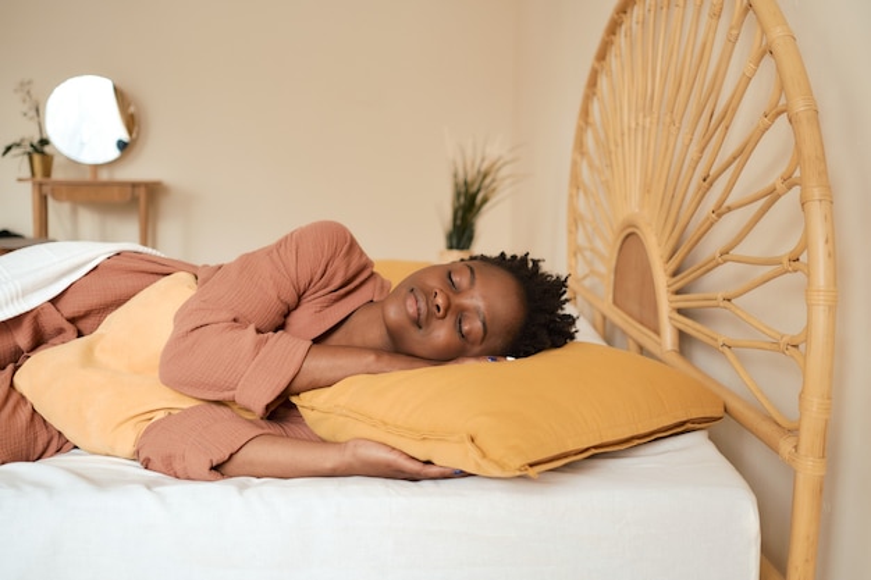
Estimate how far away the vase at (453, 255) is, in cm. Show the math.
Endpoints: (438, 256), (472, 253)
Actual size ~ 14.0 cm
Apparent size = sqrt((472 - 438)**2 + (256 - 253)**2) = 34 px
Focal length ~ 760 px
Distance = focal length * actual size / apparent size = 760 * 14.0 / 34 = 312.9 cm
